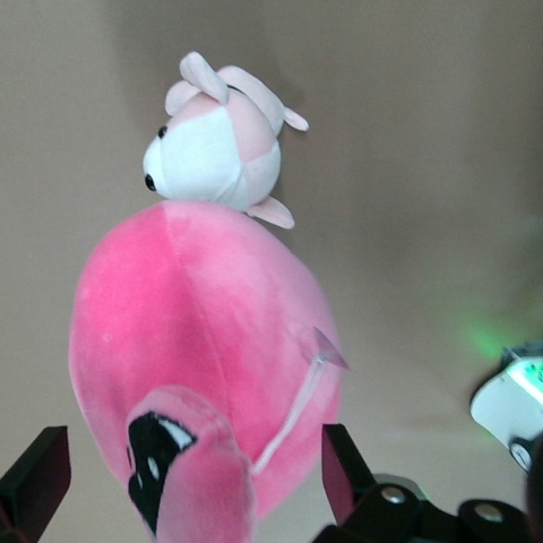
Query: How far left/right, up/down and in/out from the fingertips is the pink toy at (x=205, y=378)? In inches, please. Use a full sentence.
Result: Along the gripper's own axes, the pink toy at (x=205, y=378) is offset from the fingertips by 0.1 in right, 0.6 in up and 0.6 in forward.
